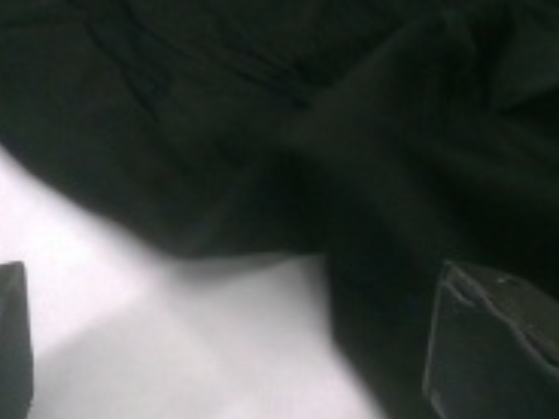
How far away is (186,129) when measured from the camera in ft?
0.501

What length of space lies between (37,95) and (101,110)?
16 mm

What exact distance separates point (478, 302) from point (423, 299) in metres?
0.061

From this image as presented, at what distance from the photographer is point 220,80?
16.9cm

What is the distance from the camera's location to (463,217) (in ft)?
0.563

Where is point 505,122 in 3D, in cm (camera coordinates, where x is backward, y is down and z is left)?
(-20.2, -2.4, -6.3)

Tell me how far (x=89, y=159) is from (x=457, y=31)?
121 mm

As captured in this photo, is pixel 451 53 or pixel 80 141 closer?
pixel 80 141

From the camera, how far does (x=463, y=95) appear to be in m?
0.200

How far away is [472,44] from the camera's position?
0.210 meters

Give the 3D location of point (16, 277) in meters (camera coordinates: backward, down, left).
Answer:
(-0.089, 0.010, 0.037)

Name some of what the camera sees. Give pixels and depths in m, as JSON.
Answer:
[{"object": "shorts", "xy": [435, 86], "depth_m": 0.193}]

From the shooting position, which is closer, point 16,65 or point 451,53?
point 16,65

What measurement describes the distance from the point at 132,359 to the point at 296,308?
1.41 inches

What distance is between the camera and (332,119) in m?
0.165

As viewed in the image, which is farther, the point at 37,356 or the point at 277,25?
the point at 277,25

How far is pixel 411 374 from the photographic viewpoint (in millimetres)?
137

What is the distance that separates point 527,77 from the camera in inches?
8.41
